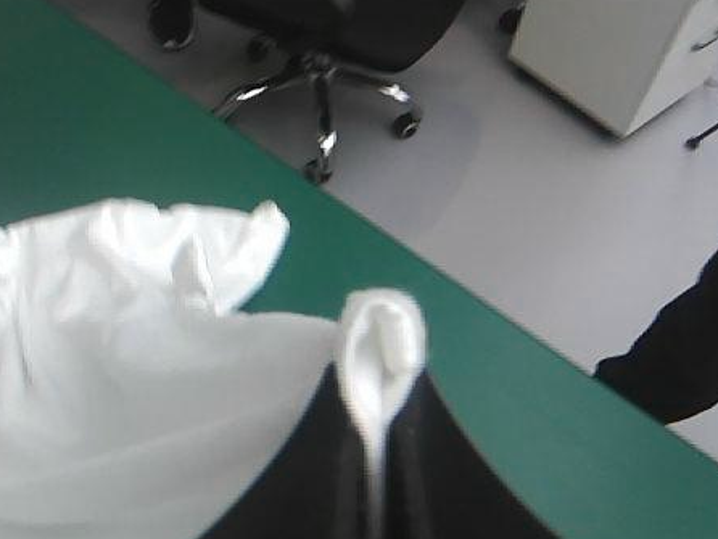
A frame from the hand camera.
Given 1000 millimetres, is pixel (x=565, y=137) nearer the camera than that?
Nope.

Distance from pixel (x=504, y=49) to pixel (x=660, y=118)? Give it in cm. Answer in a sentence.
The real-world distance between pixel (x=660, y=118) and pixel (x=504, y=49) is approximately 44.9 centimetres.

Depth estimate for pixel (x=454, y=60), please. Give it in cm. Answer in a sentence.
Along the camera's viewing axis, pixel (x=454, y=60) is 208.5 centimetres out.

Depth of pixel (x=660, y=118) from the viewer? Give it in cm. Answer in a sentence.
The estimated depth of pixel (x=660, y=118) from the camera is 203.9 centimetres.

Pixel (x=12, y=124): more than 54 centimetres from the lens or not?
Yep.

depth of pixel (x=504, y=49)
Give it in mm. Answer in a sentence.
The camera is separated from pixel (x=504, y=49) by 2142 millimetres.

